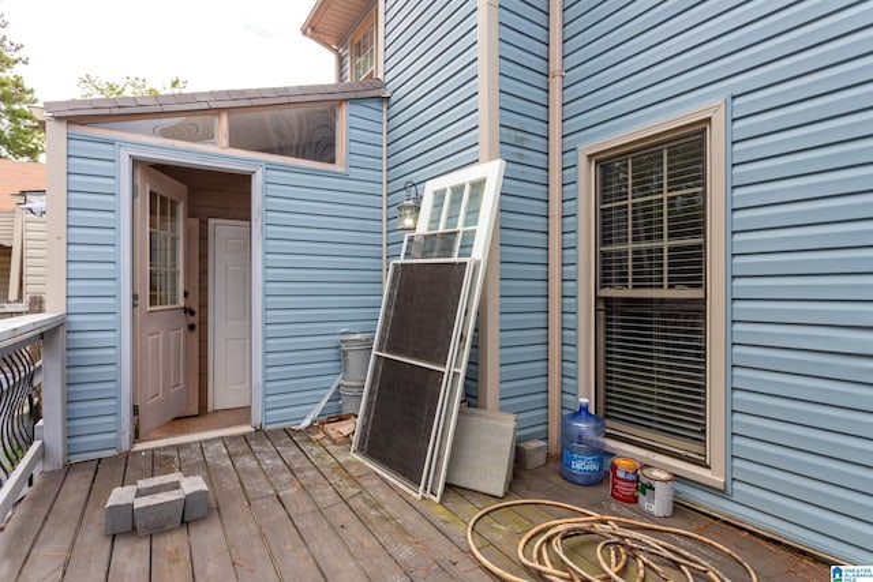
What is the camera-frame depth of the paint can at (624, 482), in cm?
231.9
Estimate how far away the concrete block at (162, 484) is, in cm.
214.8
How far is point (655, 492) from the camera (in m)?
2.156
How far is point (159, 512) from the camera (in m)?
1.963
